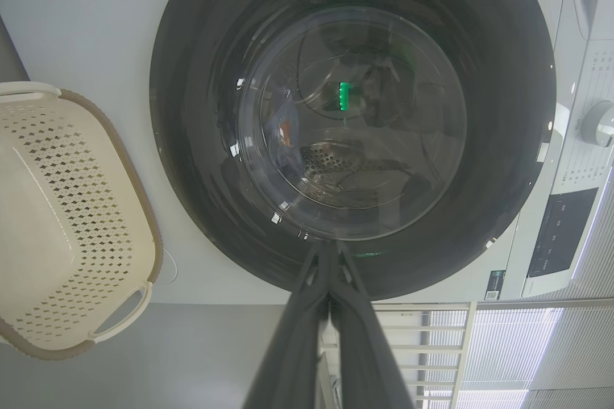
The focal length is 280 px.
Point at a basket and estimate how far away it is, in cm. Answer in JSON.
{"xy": [67, 245], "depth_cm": 42.6}
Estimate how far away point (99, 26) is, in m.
0.320
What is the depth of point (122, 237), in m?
0.439
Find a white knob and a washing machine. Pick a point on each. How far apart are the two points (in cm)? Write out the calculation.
White knob: at (605, 124), depth ≈ 33.3 cm
Washing machine: at (401, 128), depth ≈ 36.6 cm
Difference across the image ≈ 25.5 cm
Depth difference = 36.6 - 33.3 = 3.3 cm
Straight-line distance = √(difference across the image² + depth difference²) = √(25.5² + 3.3²) = 25.7 cm
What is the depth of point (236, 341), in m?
0.959
